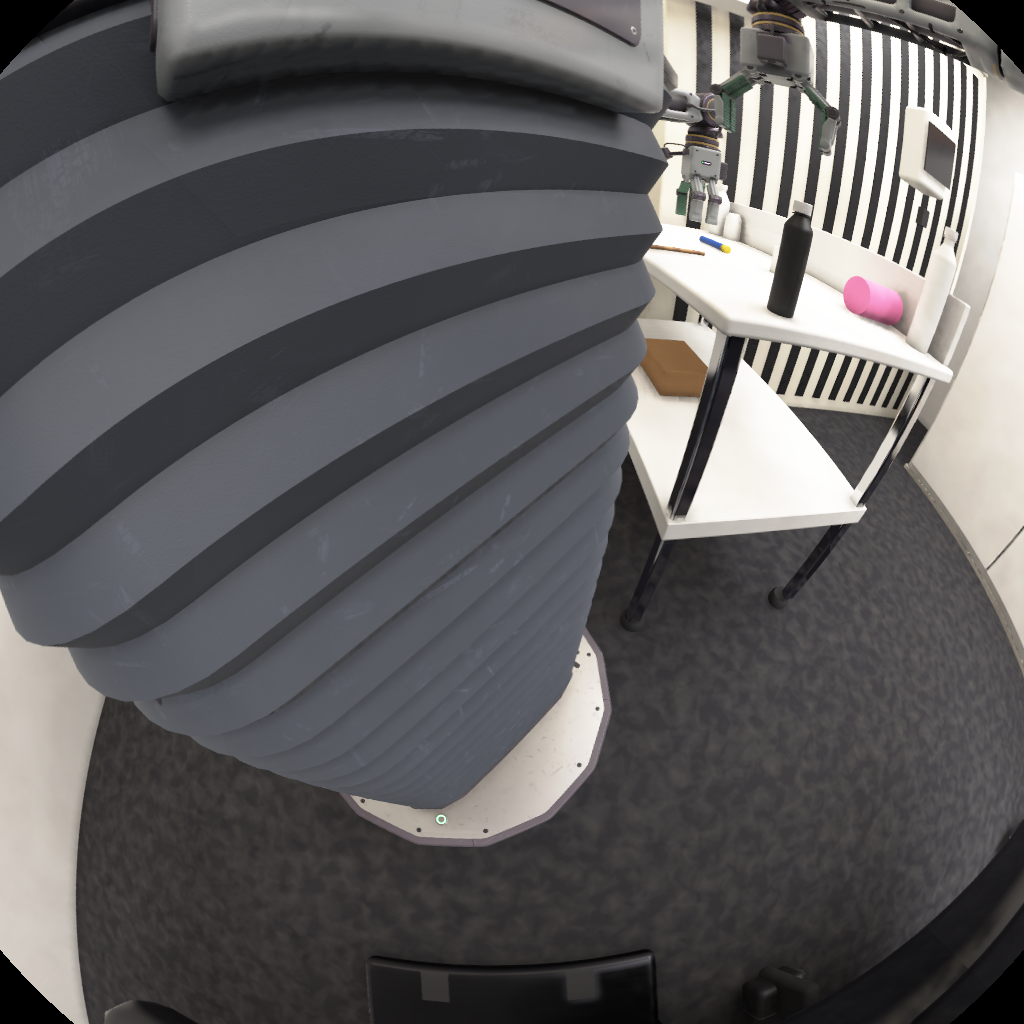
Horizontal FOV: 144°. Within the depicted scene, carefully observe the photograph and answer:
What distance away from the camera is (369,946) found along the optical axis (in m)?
0.478

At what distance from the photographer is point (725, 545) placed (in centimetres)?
122.3

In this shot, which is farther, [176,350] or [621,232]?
[621,232]

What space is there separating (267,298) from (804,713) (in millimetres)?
1280

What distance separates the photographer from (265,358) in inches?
3.18

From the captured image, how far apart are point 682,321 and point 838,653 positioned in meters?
1.422

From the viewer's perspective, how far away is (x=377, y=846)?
0.662m

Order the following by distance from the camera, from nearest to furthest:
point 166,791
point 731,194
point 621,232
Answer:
1. point 621,232
2. point 166,791
3. point 731,194

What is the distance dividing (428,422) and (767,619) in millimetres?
1244

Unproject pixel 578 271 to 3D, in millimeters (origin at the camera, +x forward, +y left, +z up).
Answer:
(159, -30, 108)

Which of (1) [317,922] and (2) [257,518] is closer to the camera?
(2) [257,518]

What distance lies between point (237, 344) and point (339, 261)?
33 millimetres

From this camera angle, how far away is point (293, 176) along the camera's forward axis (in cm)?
6.0

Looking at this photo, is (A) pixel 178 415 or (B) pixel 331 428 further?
(B) pixel 331 428

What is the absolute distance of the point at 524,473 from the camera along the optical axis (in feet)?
0.686

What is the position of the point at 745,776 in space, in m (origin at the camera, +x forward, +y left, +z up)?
(0.730, -0.571, -0.647)

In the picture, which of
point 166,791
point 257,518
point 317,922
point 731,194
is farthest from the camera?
point 731,194

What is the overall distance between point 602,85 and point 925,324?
0.817 m

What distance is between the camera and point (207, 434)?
83 mm

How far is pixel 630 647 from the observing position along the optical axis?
3.305 ft

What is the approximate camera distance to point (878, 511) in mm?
1295

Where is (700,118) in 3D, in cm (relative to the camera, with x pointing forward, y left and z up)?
(40.0, -31.9, 66.6)

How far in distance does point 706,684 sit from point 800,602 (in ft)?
1.524
